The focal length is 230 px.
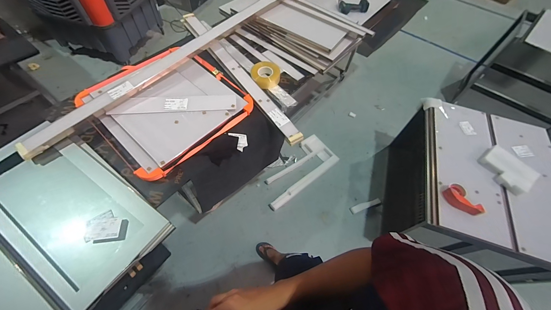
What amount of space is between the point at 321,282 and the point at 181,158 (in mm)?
771

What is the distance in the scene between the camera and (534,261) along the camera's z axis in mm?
1036

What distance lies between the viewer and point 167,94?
1.144m

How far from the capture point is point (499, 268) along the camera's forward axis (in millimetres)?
1212

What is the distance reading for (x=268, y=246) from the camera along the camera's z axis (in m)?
1.497

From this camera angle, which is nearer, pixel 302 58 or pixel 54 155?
pixel 54 155

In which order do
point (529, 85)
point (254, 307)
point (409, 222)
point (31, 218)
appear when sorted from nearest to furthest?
point (254, 307)
point (31, 218)
point (409, 222)
point (529, 85)

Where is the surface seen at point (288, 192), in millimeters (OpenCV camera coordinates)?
(99, 274, 1715)

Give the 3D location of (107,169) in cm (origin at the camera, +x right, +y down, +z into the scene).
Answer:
(-67.9, 5.8, 94.1)

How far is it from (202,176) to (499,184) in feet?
4.829

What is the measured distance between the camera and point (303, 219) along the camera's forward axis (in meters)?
1.610

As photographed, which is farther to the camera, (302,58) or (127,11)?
(127,11)

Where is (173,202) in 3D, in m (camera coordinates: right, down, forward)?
(-0.738, 0.347, 1.686)

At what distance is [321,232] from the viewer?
158.4 cm

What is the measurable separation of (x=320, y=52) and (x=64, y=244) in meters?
1.446

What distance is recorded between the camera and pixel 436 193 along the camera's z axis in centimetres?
117.7

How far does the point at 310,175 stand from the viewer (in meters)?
1.797

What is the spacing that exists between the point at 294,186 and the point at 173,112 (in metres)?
1.003

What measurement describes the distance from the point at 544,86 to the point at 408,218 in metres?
1.418

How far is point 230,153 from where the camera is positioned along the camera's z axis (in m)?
1.060

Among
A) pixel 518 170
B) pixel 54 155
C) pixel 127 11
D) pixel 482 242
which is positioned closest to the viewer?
pixel 54 155

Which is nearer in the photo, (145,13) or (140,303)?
(140,303)

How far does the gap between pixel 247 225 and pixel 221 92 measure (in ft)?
2.979
